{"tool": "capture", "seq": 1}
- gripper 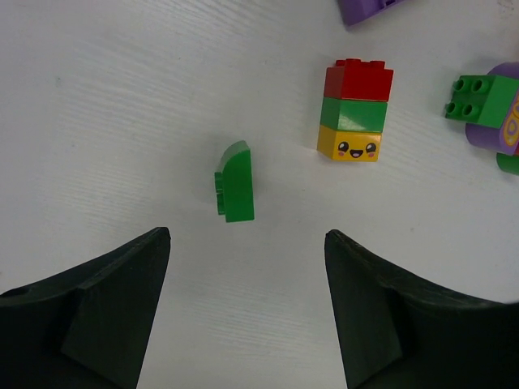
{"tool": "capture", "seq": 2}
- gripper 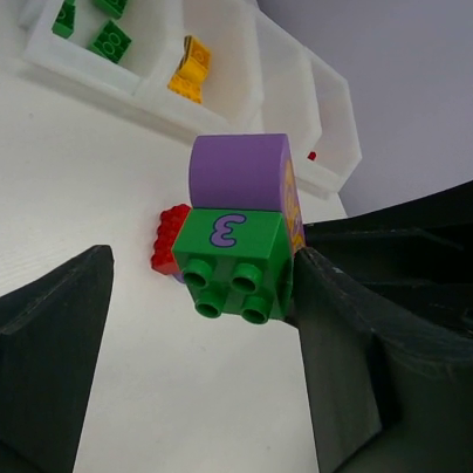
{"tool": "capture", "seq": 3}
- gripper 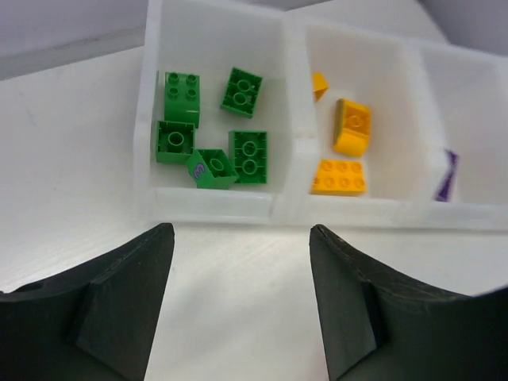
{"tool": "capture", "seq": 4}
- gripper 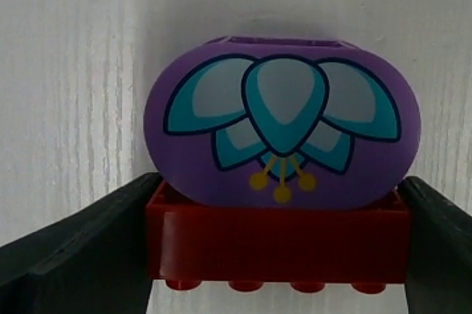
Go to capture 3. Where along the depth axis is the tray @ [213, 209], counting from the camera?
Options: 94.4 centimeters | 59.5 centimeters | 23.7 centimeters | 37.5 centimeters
23.7 centimeters

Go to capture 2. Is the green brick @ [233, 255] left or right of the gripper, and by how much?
1.0 centimeters right

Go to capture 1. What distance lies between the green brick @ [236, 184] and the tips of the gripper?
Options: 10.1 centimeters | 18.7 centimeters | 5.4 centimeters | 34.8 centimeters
5.4 centimeters

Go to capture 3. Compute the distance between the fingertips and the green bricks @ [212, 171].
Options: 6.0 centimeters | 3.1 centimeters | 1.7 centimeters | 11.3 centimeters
11.3 centimeters

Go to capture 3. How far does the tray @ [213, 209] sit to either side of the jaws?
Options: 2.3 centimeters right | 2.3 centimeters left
2.3 centimeters left

